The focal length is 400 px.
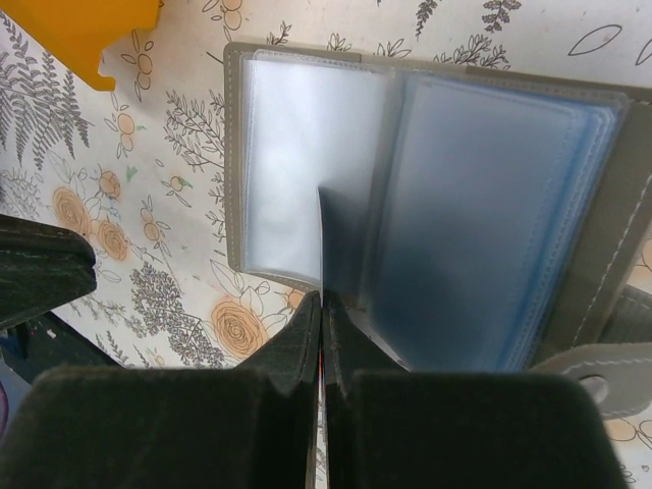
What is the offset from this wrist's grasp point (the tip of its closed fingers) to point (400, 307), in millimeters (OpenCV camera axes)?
(30, 3, 3)

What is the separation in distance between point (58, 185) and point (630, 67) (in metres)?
0.306

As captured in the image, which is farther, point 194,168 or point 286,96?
point 194,168

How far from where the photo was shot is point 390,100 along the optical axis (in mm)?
140

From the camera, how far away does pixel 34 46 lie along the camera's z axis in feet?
0.740

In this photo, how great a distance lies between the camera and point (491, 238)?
121mm

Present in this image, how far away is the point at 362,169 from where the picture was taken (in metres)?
0.154

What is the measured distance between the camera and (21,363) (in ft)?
1.391

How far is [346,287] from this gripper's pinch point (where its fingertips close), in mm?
27

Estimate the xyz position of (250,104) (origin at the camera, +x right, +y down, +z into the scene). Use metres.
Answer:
(-0.032, -0.061, 0.169)

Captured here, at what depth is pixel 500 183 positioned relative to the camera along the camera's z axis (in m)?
0.116

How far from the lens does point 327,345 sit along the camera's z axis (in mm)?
95

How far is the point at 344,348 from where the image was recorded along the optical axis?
0.091m

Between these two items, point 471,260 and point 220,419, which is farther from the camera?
point 471,260

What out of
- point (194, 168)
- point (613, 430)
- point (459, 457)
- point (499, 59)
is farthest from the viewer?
point (194, 168)

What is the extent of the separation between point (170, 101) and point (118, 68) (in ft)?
0.122

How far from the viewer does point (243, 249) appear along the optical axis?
0.659ft

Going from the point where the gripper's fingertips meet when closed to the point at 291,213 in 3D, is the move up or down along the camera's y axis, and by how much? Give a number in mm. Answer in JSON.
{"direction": "up", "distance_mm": 35}

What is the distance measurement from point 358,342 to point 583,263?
0.248 ft

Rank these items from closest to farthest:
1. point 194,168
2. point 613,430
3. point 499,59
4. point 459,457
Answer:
point 459,457
point 499,59
point 613,430
point 194,168

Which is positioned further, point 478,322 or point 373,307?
point 373,307

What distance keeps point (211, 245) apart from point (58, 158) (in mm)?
129

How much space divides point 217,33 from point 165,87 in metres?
0.042

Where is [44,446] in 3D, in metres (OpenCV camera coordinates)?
(-0.021, 0.015, 0.030)

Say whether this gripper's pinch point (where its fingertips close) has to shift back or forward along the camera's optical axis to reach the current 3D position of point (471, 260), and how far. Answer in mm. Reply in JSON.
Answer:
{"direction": "back", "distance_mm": 22}

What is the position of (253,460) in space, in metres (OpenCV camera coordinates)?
(-0.006, 0.017, 0.032)

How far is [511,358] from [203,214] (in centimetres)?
15.8
